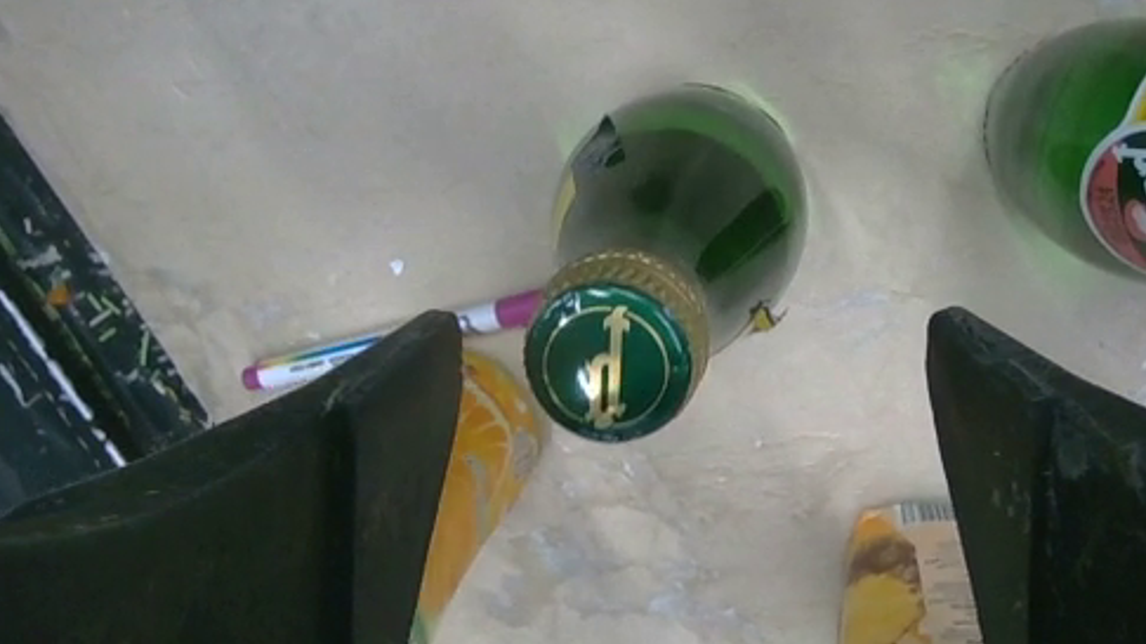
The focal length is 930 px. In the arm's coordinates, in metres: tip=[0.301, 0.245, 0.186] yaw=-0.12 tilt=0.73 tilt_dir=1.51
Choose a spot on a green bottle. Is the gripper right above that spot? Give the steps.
Green bottle: at (685, 199)
Going straight down, the gripper lands at: (692, 325)
Error right in the image ≈ -0.003 m
Error up in the image ≈ 0.015 m
Image right, in the arm's axes = (cos(yaw), sin(yaw)) = (cos(-0.12), sin(-0.12)) = (0.993, -0.120)
Image up, in the arm's axes = (-sin(yaw), cos(yaw)) = (0.120, 0.993)
Move = error right · image right + error up · image up = -0.003 · (0.993, -0.120) + 0.015 · (0.120, 0.993) = (-0.001, 0.015) m
New position = tip + move = (0.301, 0.245) + (-0.001, 0.015) = (0.300, 0.260) m
Length of the move = √((-0.001)² + 0.015²) = 0.015 m
Lined up (within 0.02 m)? 0.015 < 0.02, so yes
